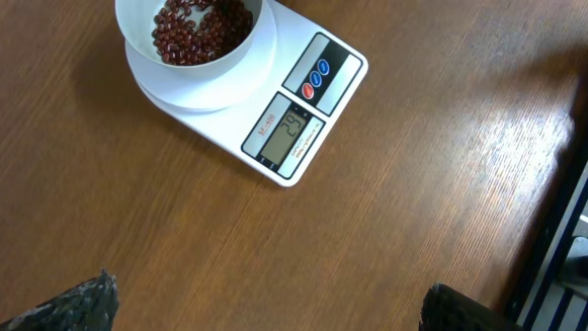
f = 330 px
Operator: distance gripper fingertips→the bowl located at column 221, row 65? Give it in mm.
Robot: 225 mm
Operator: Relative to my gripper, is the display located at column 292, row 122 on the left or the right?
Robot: right
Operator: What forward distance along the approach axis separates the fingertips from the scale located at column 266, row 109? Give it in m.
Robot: 0.241 m
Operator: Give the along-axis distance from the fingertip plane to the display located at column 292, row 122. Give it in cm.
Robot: 23.7 cm
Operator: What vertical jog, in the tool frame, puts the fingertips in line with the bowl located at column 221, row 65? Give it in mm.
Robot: up 40 mm
